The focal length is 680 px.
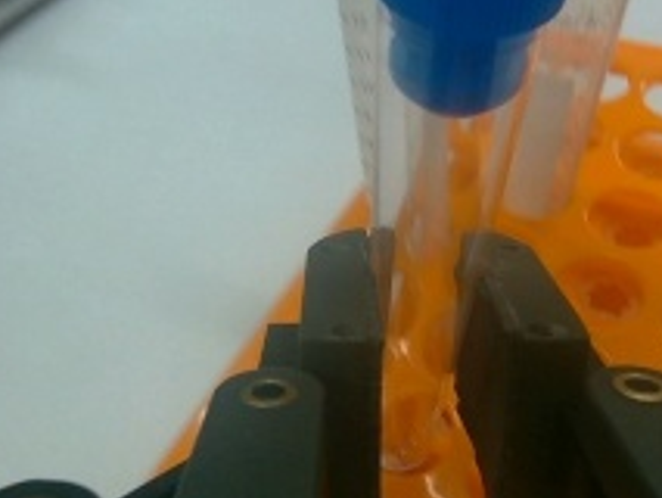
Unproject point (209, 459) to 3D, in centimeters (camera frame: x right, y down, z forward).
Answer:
(-1.1, 2.0, 6.3)

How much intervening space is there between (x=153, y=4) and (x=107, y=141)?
10.1 cm

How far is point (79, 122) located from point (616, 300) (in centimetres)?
23.4

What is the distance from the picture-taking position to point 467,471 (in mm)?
101

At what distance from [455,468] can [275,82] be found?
216 millimetres

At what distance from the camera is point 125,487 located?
179mm

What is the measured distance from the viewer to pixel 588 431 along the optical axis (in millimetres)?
70

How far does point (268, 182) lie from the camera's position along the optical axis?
0.815ft

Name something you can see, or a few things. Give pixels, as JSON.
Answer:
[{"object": "clear blue-capped tube", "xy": [470, 17]}]

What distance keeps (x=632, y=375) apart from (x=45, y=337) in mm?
191

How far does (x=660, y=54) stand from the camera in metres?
0.183

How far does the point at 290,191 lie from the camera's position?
24.3cm

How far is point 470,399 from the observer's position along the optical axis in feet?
0.292

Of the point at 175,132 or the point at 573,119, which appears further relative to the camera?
the point at 175,132

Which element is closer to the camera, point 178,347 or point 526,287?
point 526,287

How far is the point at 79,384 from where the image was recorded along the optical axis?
204mm

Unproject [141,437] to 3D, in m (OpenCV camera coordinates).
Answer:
(-0.053, 0.053, 0.188)

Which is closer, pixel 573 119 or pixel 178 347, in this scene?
pixel 573 119
